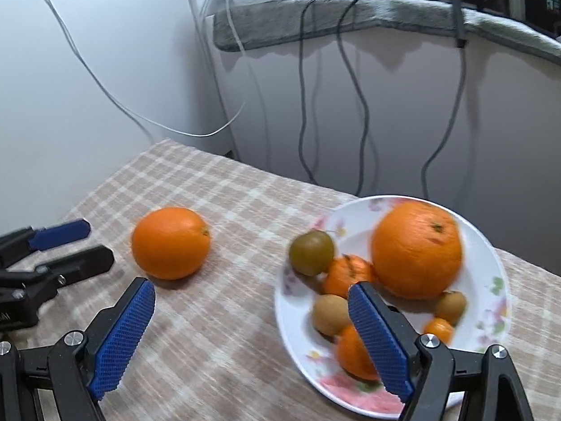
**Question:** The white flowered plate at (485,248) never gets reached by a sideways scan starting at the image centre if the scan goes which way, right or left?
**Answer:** left

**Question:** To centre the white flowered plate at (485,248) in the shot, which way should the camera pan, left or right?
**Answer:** right

